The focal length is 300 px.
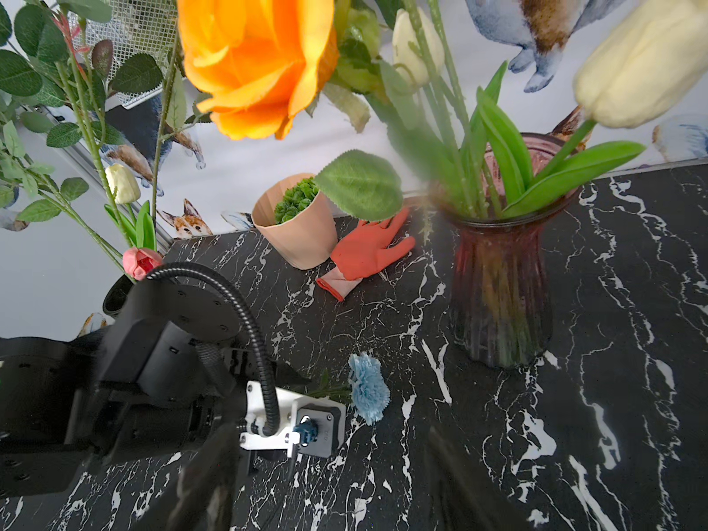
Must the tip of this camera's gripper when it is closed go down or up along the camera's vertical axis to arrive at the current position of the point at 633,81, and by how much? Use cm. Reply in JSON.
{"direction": "up", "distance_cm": 10.8}

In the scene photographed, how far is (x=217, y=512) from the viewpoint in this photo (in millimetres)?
67

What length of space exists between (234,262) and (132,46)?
391 mm

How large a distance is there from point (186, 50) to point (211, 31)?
0.02 metres

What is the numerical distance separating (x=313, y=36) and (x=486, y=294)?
9.65 inches

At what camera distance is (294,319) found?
49.6 centimetres

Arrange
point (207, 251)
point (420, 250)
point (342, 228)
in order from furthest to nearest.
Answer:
1. point (207, 251)
2. point (342, 228)
3. point (420, 250)

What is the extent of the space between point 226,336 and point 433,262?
1.146 ft

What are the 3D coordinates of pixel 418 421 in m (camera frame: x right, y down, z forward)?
(0.072, 0.165, 0.341)

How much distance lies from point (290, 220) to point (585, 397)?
41.0cm

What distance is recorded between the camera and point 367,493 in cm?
31.3

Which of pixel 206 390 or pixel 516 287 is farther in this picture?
pixel 516 287

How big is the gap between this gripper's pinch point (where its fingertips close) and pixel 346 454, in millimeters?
292

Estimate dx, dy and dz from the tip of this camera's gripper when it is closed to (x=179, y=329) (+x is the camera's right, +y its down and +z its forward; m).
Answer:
(-0.103, -0.014, 0.083)

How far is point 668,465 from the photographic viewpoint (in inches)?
10.39

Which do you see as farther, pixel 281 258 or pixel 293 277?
pixel 281 258

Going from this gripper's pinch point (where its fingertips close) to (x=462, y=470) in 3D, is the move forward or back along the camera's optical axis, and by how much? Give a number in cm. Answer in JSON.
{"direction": "back", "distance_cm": 2.1}

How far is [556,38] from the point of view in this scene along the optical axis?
397 mm

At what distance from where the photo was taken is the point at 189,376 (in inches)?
7.54

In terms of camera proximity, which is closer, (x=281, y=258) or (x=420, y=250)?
(x=420, y=250)

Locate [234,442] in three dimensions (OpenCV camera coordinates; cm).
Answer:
(-3.3, 4.6, 8.0)

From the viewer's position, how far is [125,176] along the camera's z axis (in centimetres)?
33.3

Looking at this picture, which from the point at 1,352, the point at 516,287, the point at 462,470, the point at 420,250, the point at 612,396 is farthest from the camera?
the point at 420,250

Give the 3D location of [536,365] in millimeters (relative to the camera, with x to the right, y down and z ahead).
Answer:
(198, 102, 340)

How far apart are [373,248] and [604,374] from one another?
0.32 m

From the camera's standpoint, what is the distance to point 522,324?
288mm

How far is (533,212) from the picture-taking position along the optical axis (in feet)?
0.67
